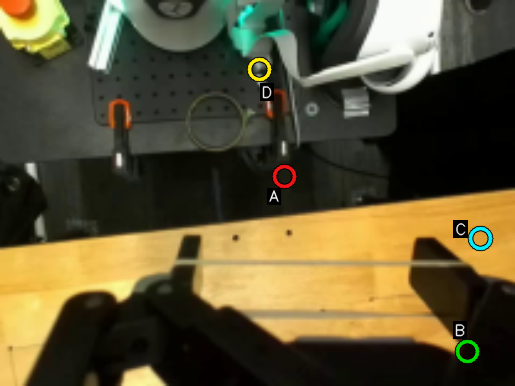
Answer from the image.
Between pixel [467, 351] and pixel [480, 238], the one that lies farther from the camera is pixel [480, 238].
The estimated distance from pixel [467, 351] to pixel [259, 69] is 23 in.
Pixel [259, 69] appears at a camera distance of 25 in.
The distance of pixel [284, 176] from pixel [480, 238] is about 33 in.
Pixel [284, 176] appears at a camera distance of 56 in.
